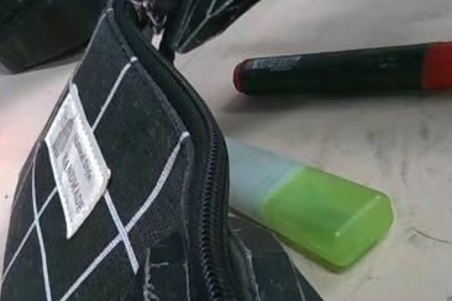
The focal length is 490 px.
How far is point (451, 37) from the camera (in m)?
0.201
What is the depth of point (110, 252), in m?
0.128
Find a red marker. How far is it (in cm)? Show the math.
Location: (384, 67)
Endpoints: (380, 46), (384, 92)
Apparent size = sqrt((384 - 380)**2 + (92 - 46)**2) = 46 px
Actual size ~ 1.8 cm
Depth = focal length * actual size / apparent size = 490 * 1.8 / 46 = 19.2 cm
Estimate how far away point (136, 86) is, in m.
0.141
